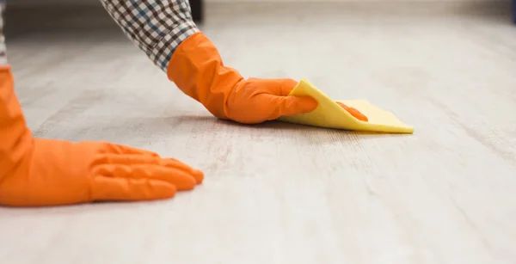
Prompt: depth of the orange rubber glove @ (232, 87)
A) 43 cm
B) 70 cm
C) 27 cm
D) 112 cm
Response: D)

Prompt: Could you estimate how far the folded yellow cloth is from the camera?
A) 108 cm
B) 157 cm
Response: A)

Prompt: Which of point (219, 110) and point (476, 200) is at the front, depth-wise?
A) point (219, 110)
B) point (476, 200)
Response: B)

Prompt: How far from the folded yellow cloth @ (341, 115) is point (27, 163)?
A) 70 cm
B) 23 cm
C) 40 cm
D) 123 cm
Response: C)

Prompt: Report the depth value at point (437, 198).
A) 53 cm
B) 91 cm
Response: B)

Prompt: Can you tell how far point (27, 163) is from the camera?
A) 213 cm
B) 58 cm
C) 138 cm
D) 89 cm
Response: D)

Prompt: Give the 3D distance separating point (437, 198) and the orange rubber glove @ (232, 87).
A) 33 cm
B) 9 cm
C) 17 cm
D) 65 cm
Response: A)

Prompt: dist point (219, 110) to point (476, 200)?
A) 37 cm
B) 77 cm
Response: A)

